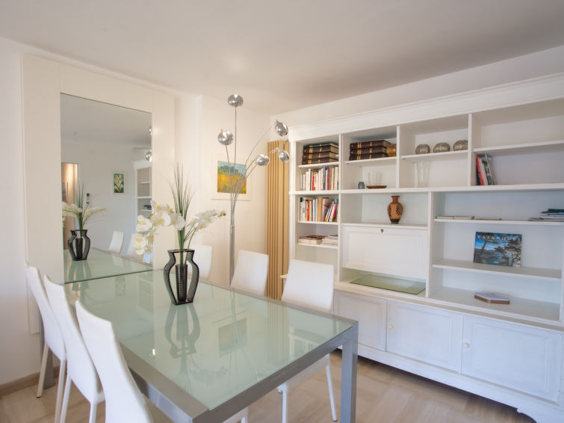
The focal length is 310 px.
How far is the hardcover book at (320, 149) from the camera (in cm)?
322.1
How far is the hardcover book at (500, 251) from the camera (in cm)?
242.6
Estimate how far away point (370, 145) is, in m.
2.855
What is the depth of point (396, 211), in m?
2.791
